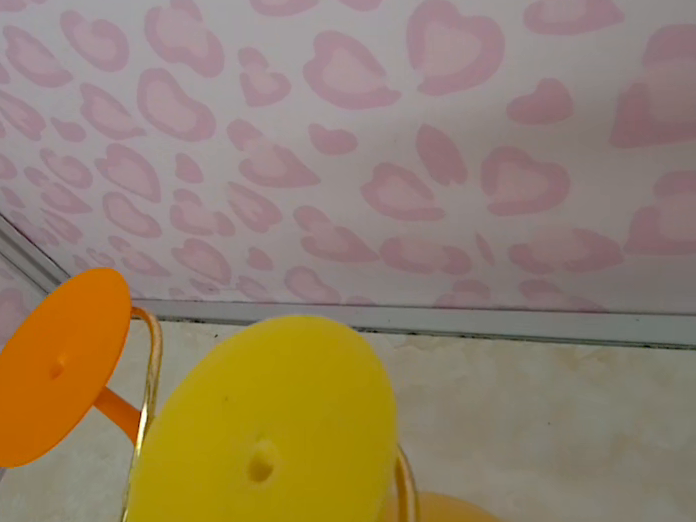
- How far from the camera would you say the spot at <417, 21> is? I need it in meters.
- About 0.40 m.
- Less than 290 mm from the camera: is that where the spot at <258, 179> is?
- No
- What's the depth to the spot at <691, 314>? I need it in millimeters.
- Looks like 532 mm.
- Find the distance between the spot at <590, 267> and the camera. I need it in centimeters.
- 53 cm, roughly.
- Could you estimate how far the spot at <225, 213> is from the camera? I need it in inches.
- It's about 24 in away.
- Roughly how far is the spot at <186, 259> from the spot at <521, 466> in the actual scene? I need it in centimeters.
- Roughly 39 cm in a straight line.
